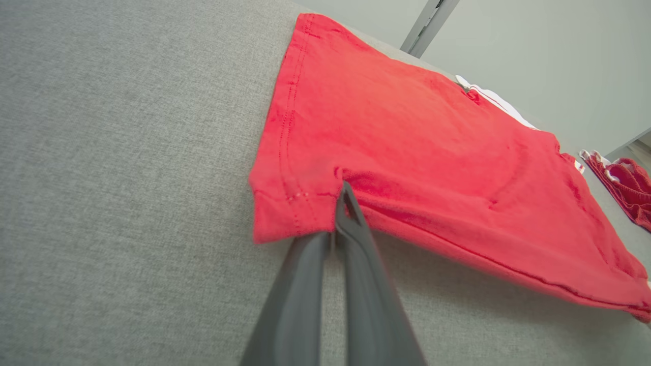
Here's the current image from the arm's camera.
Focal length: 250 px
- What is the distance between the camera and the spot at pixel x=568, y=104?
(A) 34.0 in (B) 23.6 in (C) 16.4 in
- A
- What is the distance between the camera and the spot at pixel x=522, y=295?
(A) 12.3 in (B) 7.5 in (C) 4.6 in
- B
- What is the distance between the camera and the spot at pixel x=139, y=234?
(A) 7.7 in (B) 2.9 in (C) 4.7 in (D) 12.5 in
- C
